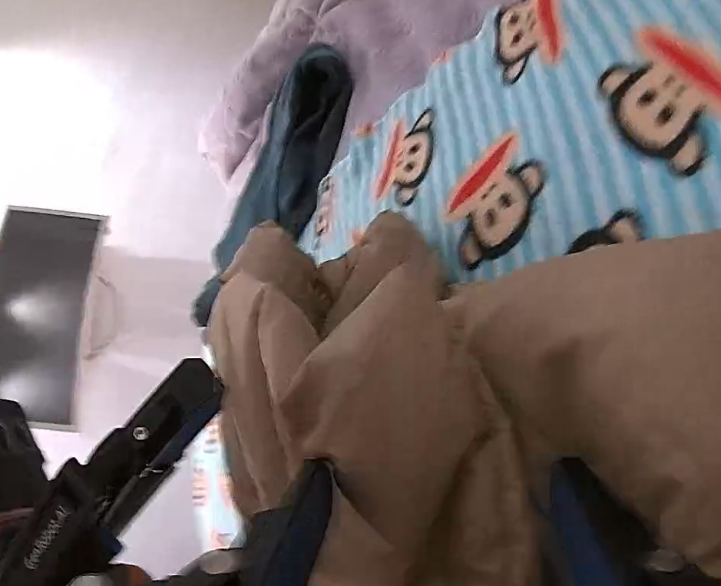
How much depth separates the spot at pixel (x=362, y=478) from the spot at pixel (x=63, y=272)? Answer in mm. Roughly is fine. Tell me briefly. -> Approximately 1202 millimeters.
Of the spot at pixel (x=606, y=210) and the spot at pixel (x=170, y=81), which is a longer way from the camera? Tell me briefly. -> The spot at pixel (x=170, y=81) is further away.
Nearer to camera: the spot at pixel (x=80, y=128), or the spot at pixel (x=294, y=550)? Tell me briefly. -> It's the spot at pixel (x=294, y=550).
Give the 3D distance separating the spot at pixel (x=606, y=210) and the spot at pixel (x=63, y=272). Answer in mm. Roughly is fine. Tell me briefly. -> Best guess: 1575 millimeters.
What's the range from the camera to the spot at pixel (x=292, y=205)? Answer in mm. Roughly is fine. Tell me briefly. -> The depth is 541 millimeters.
